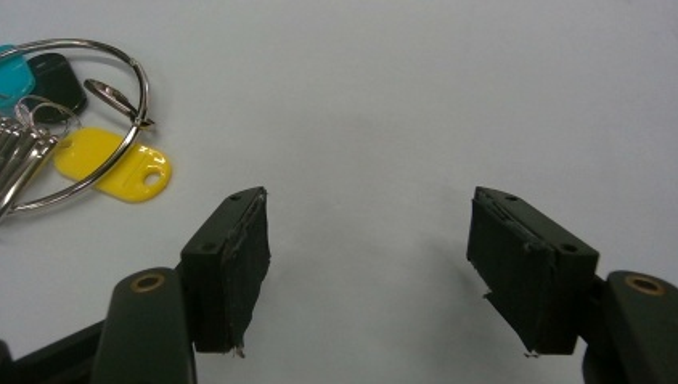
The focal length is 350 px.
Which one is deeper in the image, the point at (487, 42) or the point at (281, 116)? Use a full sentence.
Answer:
Of the point at (281, 116) and the point at (487, 42), the camera is farther from the point at (487, 42).
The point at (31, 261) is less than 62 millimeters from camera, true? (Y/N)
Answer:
N
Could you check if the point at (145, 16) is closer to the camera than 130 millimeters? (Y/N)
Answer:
N
